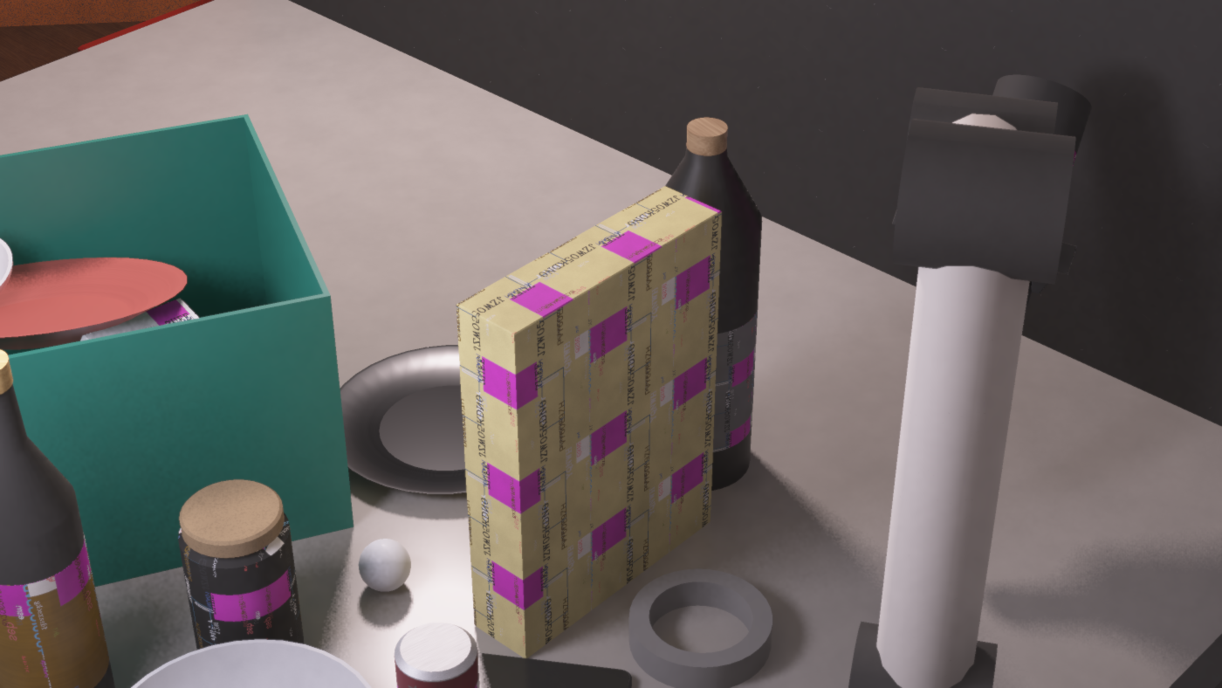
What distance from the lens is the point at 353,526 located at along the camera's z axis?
1.524 metres

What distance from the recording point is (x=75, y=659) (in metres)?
1.298

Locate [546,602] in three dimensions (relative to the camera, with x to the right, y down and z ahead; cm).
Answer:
(-4.7, 18.7, 139.2)

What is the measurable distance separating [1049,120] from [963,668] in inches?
13.43

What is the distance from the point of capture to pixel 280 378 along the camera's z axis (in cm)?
142.3

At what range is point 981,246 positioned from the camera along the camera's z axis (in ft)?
3.342

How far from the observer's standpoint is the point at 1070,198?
1.641 m

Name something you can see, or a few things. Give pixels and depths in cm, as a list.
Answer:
- ball [384, 565]: 143.7 cm

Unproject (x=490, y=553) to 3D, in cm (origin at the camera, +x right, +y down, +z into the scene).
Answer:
(-8.6, 14.9, 137.1)

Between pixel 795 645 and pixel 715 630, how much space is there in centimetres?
6.1

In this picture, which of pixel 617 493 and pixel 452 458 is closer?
pixel 617 493

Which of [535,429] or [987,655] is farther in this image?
[535,429]

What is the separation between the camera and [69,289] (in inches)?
62.00

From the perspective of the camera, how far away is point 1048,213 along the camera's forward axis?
1002 millimetres

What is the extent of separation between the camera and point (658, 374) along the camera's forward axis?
4.545 ft

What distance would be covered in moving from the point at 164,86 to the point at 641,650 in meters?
1.058

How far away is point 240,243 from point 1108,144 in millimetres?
750

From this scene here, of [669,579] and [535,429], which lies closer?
[535,429]
